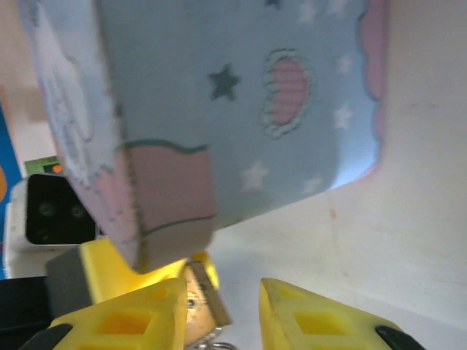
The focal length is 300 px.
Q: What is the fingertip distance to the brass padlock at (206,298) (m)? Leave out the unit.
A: 0.014
